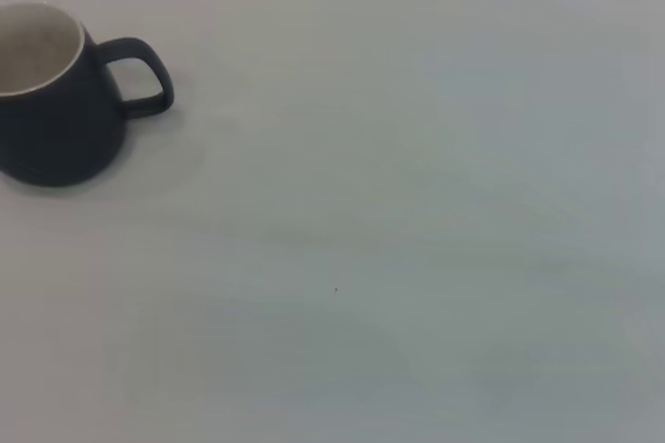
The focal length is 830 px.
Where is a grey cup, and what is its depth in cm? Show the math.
Location: (48, 118)
Edge pixels: (87, 30), (87, 179)
Span in the image = 179 - 30 = 149 px
Actual span ≈ 9.8 cm
Depth = focal length * actual span / span in the image = 830 * 9.8 / 149 = 54.6 cm
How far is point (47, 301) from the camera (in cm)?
51.4
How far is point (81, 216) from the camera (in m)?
0.544
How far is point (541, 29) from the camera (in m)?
0.641
